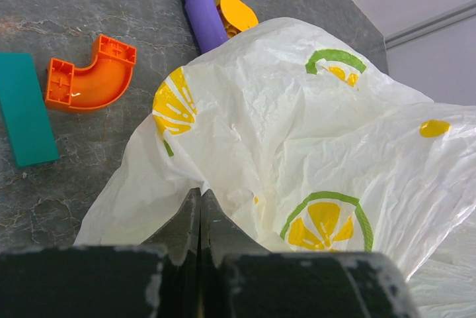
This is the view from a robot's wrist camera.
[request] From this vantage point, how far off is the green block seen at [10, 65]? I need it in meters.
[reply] 0.186 m
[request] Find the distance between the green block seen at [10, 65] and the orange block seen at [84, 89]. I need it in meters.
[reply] 0.048 m
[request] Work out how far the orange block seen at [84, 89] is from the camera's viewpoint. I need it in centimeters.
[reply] 21.7 cm
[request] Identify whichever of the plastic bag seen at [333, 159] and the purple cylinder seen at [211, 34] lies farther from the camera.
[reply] the purple cylinder
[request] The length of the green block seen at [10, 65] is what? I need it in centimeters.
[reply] 7.6 cm
